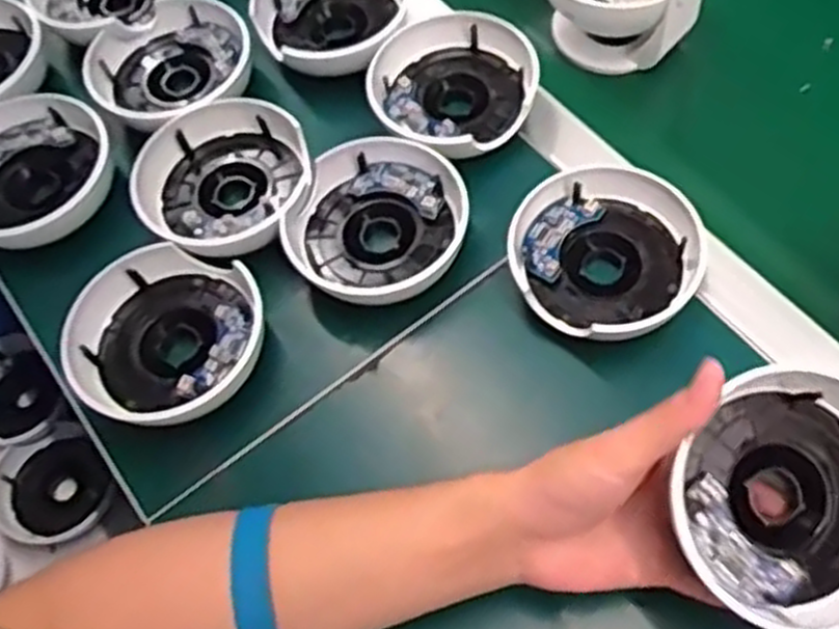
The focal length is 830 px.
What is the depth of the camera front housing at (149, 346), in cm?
52.0
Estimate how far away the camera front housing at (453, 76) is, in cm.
59.9
